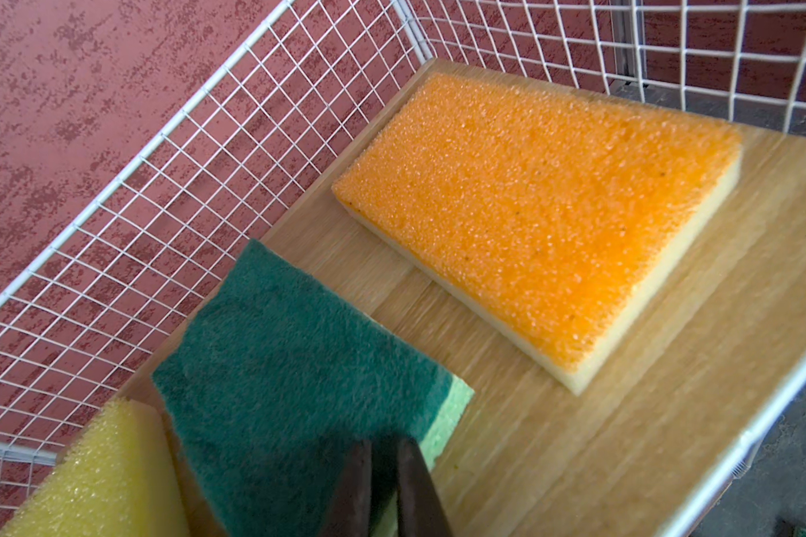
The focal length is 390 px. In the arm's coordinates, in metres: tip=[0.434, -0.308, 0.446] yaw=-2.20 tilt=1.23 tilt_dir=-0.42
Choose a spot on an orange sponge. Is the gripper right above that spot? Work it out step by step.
Orange sponge: at (535, 220)
Going straight down, the gripper lands at: (380, 464)
Error right in the image ≈ 0.051 m
Error up in the image ≈ 0.051 m
Image right, in the arm's axes = (cos(yaw), sin(yaw)) = (cos(-2.20), sin(-2.20)) = (-0.589, -0.808)
Image up, in the arm's axes = (-sin(yaw), cos(yaw)) = (0.808, -0.589)
Move = error right × image right + error up × image up = 0.051 × (-0.589, -0.808) + 0.051 × (0.808, -0.589) = (0.011, -0.071) m
Goal = tip + move = (0.434, -0.308) + (0.011, -0.071) = (0.445, -0.379) m
Distance to move = √(0.011² + (-0.071)²) = 0.072 m
Lined up (within 0.02 m)? 0.072 ≥ 0.02, so no
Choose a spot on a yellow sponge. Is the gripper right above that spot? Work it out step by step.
Yellow sponge: at (94, 500)
Going straight down, the gripper lands at: (380, 464)
Error right in the image ≈ -0.115 m
Error up in the image ≈ 0.002 m
Image right, in the arm's axes = (cos(yaw), sin(yaw)) = (cos(-2.20), sin(-2.20)) = (-0.589, -0.808)
Image up, in the arm's axes = (-sin(yaw), cos(yaw)) = (0.808, -0.589)
Move = error right × image right + error up × image up = -0.115 × (-0.589, -0.808) + 0.002 × (0.808, -0.589) = (0.069, 0.092) m
Goal = tip + move = (0.434, -0.308) + (0.069, 0.092) = (0.503, -0.216) m
Distance to move = √(0.069² + 0.092²) = 0.115 m
Lined up (within 0.02 m)? 0.115 ≥ 0.02, so no
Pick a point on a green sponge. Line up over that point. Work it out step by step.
Green sponge: at (292, 352)
Going straight down, the gripper lands at: (380, 464)
Error right in the image ≈ -0.031 m
Error up in the image ≈ 0.033 m
Image right, in the arm's axes = (cos(yaw), sin(yaw)) = (cos(-2.20), sin(-2.20)) = (-0.589, -0.808)
Image up, in the arm's axes = (-sin(yaw), cos(yaw)) = (0.808, -0.589)
Move = error right × image right + error up × image up = -0.031 × (-0.589, -0.808) + 0.033 × (0.808, -0.589) = (0.045, 0.006) m
Goal = tip + move = (0.434, -0.308) + (0.045, 0.006) = (0.479, -0.302) m
Distance to move = √(0.045² + 0.006²) = 0.045 m
Lined up before the move (within 0.02 m)? 0.045 ≥ 0.02, so no
